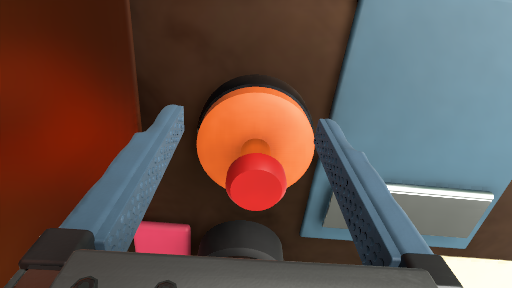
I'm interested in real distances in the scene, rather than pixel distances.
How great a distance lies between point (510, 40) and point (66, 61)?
0.33 m

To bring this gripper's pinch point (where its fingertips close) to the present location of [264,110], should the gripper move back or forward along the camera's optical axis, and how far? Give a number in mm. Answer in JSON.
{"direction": "forward", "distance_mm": 53}

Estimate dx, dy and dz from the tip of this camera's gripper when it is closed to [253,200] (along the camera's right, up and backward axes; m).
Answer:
(0.001, -0.052, -0.027)

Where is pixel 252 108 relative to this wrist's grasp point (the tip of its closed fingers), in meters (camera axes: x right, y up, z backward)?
(0.000, 0.017, -0.052)

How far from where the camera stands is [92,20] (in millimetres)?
140

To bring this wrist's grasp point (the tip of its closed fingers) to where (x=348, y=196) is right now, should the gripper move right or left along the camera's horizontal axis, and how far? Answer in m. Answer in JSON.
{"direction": "right", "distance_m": 0.041}

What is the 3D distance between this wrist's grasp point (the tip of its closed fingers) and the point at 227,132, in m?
0.07

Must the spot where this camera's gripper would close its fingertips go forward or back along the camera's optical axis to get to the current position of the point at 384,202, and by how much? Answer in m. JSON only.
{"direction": "back", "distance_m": 0.067}

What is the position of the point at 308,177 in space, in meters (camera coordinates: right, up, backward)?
(0.059, -0.038, -0.308)

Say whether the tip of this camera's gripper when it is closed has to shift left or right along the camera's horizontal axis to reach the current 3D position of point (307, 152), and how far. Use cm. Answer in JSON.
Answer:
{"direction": "right", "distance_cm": 4.8}

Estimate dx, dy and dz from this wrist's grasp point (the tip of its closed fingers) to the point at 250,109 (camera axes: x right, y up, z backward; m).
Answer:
(-0.001, 0.016, -0.053)

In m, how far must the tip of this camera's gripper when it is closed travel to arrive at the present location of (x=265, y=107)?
0.06

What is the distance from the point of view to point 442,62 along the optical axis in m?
0.24

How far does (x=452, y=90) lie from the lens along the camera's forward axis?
0.25 metres

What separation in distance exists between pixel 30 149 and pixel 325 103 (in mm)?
227

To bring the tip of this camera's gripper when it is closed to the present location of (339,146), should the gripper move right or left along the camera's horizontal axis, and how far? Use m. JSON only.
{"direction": "right", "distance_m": 0.045}

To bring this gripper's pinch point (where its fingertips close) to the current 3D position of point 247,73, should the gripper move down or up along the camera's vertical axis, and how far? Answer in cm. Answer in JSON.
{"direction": "up", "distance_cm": 5.3}

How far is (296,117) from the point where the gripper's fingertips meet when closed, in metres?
0.07

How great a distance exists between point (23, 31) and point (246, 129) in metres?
0.15

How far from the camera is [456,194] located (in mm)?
300
